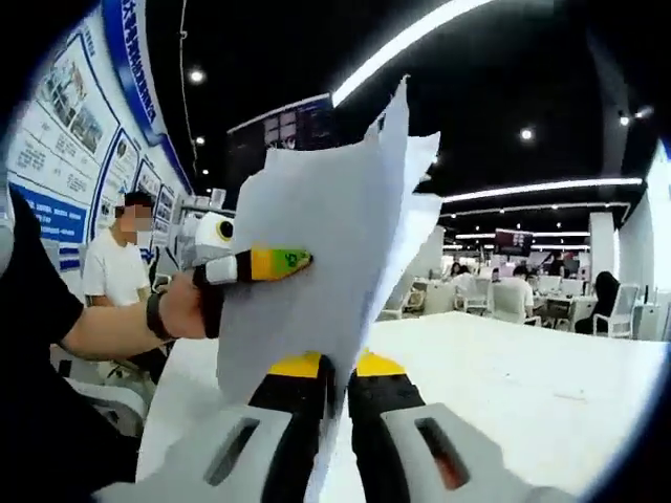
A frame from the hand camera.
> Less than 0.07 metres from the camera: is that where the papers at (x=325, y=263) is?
no
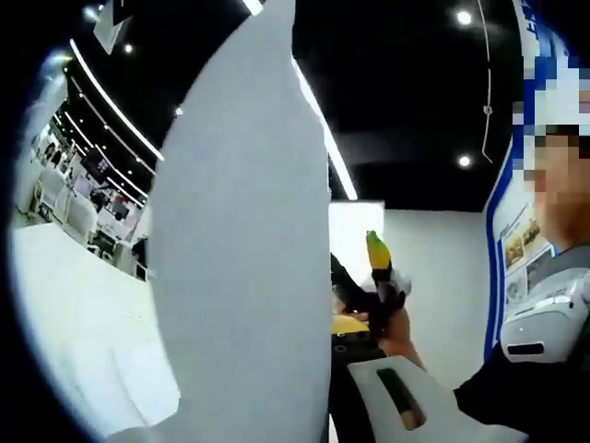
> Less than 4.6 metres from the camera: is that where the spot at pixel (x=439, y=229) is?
yes
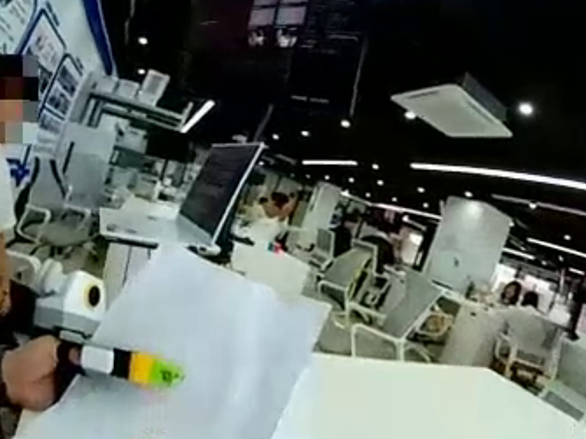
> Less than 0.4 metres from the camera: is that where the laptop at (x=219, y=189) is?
no
